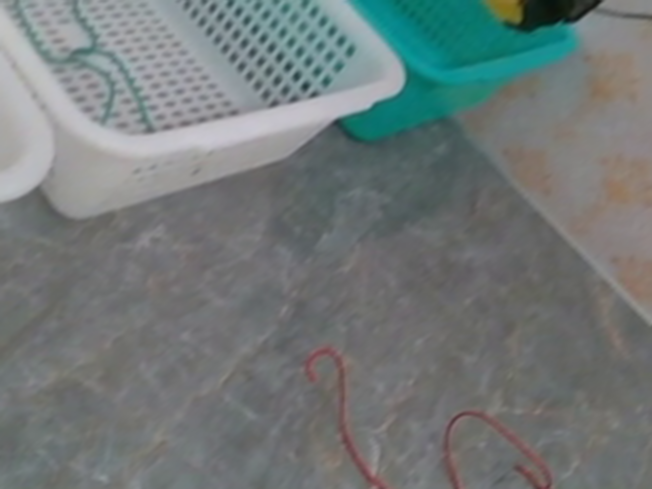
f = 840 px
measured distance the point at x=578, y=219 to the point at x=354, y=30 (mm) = 345
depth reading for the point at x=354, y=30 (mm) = 564
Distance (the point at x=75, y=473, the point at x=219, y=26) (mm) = 362
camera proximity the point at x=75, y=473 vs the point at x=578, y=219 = point at x=75, y=473
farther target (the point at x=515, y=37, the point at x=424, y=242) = point at x=515, y=37
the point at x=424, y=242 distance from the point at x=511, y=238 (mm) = 96
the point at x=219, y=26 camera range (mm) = 623
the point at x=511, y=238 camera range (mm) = 680
